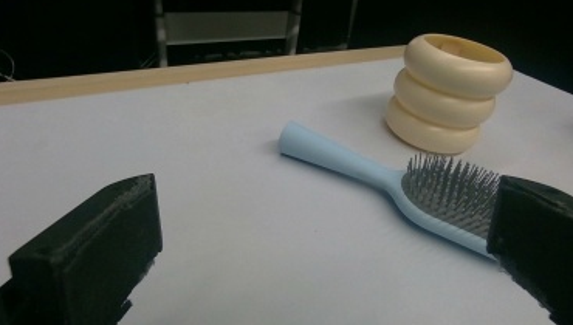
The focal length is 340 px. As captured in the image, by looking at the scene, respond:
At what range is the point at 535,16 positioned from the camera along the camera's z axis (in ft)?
2.098

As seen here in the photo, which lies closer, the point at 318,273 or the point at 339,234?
the point at 318,273

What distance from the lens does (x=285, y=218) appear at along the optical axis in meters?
0.252

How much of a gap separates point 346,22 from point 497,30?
1.583 meters

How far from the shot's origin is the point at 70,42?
4.432 ft

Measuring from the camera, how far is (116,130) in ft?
1.010

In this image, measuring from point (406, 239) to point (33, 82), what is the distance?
437 millimetres

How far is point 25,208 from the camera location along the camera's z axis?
0.227 m

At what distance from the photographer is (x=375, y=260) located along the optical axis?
0.233 meters

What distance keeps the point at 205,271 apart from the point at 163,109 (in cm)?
20.0

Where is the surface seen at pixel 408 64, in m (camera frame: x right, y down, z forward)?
(0.121, -0.098, 0.332)

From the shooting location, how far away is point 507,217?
0.081m

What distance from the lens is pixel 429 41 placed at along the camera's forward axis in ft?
1.170

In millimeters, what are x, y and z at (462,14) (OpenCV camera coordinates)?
(428, -360, 806)

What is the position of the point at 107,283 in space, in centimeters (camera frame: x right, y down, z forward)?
(-3.5, 2.4, 6.6)

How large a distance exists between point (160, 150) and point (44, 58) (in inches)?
57.02

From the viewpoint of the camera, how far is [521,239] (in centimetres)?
7.7

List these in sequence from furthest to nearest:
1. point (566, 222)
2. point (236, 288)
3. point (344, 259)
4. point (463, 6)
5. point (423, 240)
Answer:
1. point (463, 6)
2. point (423, 240)
3. point (344, 259)
4. point (236, 288)
5. point (566, 222)

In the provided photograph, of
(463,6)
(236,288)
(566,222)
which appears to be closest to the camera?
(566,222)

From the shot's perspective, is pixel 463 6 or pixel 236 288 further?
pixel 463 6

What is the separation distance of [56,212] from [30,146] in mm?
86

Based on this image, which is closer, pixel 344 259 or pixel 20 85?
pixel 344 259
